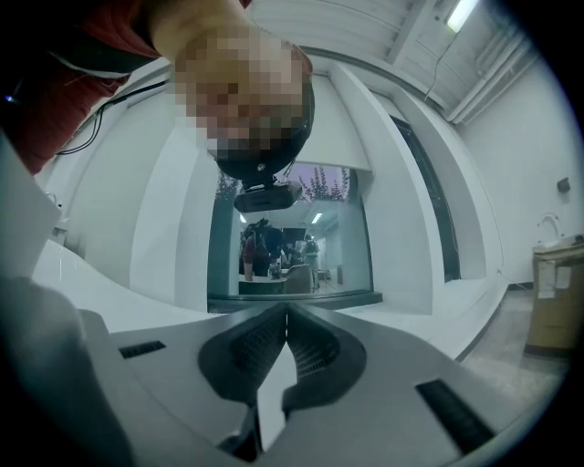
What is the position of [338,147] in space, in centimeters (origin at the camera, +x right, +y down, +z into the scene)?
(26.4, -47.7, 64.1)

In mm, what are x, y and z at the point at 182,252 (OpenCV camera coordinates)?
(-324, 49, 357)

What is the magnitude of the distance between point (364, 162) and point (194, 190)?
0.799m

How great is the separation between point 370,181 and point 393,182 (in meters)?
0.173

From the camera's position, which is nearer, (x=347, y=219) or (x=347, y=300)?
(x=347, y=300)

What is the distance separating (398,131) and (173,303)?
3.706 ft

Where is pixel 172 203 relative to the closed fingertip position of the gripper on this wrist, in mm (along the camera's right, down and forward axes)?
(-358, -154, 240)

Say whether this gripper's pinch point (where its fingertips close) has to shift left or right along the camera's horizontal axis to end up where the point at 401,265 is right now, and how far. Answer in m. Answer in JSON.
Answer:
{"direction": "right", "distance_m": 0.477}

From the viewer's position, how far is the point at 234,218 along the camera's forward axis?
85.2cm

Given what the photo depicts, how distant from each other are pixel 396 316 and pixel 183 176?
91.0 centimetres

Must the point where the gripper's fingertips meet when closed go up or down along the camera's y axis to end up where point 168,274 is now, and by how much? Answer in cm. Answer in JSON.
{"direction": "down", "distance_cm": 5.2}

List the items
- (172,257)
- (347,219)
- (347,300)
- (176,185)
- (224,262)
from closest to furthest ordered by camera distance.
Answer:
(172,257), (176,185), (347,300), (224,262), (347,219)

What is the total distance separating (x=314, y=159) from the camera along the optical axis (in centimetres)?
60.1

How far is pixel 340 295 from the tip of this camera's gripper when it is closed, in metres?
0.701

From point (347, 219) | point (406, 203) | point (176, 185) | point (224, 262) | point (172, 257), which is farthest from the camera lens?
point (347, 219)

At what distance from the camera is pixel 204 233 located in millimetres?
511

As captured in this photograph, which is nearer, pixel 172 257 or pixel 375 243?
pixel 172 257

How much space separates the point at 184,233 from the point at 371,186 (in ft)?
2.850

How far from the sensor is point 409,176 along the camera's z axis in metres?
0.420

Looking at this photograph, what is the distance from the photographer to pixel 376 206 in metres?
0.642

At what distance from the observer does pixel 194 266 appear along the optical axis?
429 mm

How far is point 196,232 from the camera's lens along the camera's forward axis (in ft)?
1.458

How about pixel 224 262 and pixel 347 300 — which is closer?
pixel 347 300

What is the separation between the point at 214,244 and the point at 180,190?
0.468m

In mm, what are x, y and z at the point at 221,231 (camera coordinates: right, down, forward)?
(-423, -31, 802)

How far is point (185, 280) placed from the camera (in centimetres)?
36.3

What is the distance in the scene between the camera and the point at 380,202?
0.612m
